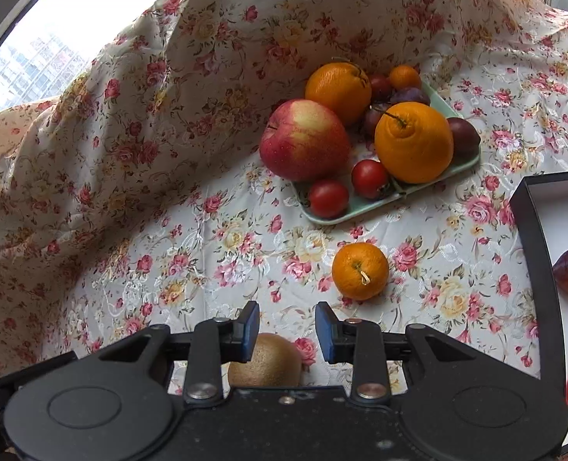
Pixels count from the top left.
The spot at 477,192 is it farther from camera than the spot at 379,432? Return a boolean. true
Please tell me the depth of the spot at 375,452 as seen from the camera. Give it in inches. About 1.5 inches.
Measure how far the spot at 262,68 and the spot at 379,432 are from each other. Give it in inches. Around 11.7 inches.
What's the z-distance of the spot at 502,101 from the camera, in inches? Maybe 9.3 inches.
Please give distance of the spot at 297,320 from the spot at 443,175. Give it in inches. Straight line: 6.9 inches.
Estimate depth: the spot at 443,175. Give it in inches. Its depth is about 8.7 inches.
